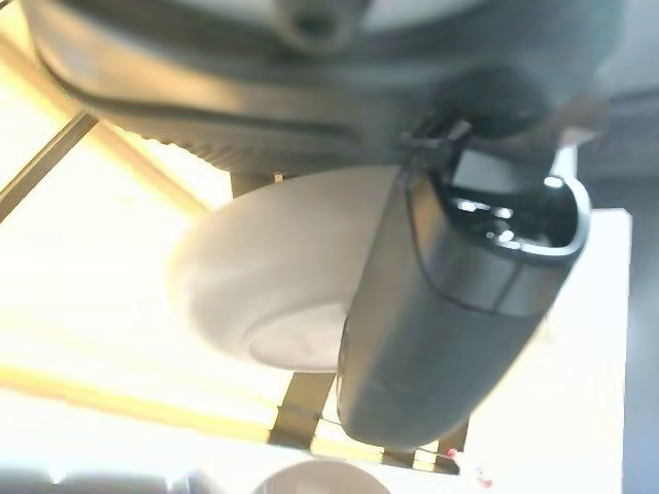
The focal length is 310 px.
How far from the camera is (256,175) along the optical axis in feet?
0.272

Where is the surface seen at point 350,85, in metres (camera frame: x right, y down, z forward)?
(0.001, -0.028, 0.049)

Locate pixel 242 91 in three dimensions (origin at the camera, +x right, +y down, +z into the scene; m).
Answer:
(-0.017, -0.027, 0.050)

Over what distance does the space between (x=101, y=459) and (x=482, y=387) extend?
9.2 centimetres

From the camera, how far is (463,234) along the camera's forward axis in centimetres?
4.8

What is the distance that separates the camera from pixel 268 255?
0.310 feet

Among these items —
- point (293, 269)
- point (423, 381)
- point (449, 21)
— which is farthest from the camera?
point (293, 269)

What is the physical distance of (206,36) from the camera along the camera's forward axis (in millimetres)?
44

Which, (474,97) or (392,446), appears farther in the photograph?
(392,446)

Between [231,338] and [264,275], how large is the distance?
0.031 meters

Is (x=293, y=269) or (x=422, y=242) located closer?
(x=422, y=242)

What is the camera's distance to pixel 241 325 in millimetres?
108

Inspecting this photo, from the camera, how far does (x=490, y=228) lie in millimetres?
50

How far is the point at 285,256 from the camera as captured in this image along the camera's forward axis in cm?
9.4

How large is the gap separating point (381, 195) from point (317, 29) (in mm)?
43

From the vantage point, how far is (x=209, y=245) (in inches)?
3.92

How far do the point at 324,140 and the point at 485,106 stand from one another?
0.029 meters

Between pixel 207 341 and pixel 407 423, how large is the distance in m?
0.075

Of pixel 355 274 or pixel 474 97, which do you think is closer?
pixel 474 97

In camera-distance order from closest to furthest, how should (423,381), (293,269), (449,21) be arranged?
(449,21) < (423,381) < (293,269)

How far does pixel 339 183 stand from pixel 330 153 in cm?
1.5

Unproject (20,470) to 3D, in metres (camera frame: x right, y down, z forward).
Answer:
(-0.067, 0.043, 0.062)

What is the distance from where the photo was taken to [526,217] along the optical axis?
0.057 m
